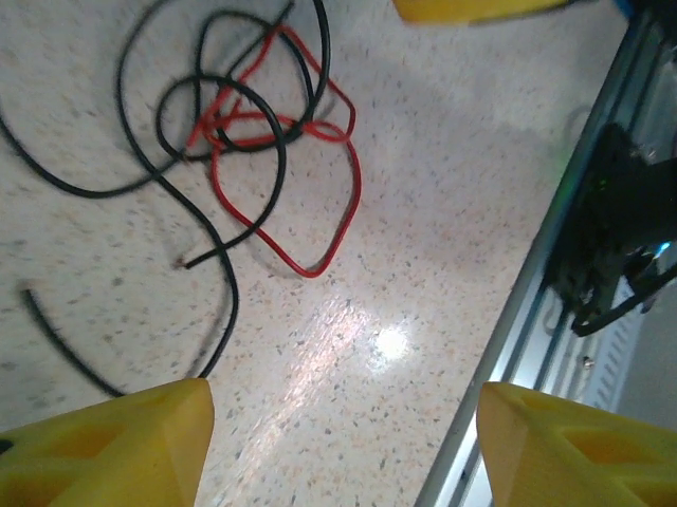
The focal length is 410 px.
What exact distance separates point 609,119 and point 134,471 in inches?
18.74

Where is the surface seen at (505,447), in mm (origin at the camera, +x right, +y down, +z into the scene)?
(32, 38, 79)

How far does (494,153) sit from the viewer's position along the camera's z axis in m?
0.302

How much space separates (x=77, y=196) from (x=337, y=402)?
151mm

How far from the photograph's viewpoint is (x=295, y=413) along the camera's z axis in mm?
196

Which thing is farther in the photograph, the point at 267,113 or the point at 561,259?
the point at 561,259

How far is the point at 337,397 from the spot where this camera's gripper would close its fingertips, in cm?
12.2

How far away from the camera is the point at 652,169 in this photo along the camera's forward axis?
12.17 inches

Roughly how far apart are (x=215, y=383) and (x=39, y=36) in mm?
164

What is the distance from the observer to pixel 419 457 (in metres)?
0.225

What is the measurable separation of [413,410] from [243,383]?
0.099 meters

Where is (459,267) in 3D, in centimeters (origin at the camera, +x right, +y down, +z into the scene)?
(7.8, 1.0, 26.5)

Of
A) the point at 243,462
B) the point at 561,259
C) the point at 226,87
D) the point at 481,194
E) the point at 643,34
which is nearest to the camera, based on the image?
the point at 243,462

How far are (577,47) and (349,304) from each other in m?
0.360

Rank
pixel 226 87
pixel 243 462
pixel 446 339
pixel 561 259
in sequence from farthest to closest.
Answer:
pixel 561 259, pixel 446 339, pixel 226 87, pixel 243 462

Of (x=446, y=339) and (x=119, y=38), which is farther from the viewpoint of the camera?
(x=446, y=339)

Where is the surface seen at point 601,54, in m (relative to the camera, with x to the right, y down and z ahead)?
(0.266, -0.201, 0.412)

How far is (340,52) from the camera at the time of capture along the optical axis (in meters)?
0.247

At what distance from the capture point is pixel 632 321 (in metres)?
0.354

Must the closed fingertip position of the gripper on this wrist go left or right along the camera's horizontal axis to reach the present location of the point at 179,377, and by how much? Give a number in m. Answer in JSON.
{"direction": "left", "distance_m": 0.069}

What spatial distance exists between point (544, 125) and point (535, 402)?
324 millimetres

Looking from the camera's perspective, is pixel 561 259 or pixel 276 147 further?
pixel 561 259

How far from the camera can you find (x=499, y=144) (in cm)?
30.7

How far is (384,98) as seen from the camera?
258 millimetres

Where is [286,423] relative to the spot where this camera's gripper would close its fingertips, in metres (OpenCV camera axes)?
(-0.026, 0.046, 0.100)

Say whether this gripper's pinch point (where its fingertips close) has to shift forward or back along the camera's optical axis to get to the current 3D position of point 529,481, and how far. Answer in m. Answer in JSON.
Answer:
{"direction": "back", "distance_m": 0.024}

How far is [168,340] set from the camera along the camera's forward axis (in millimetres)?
175
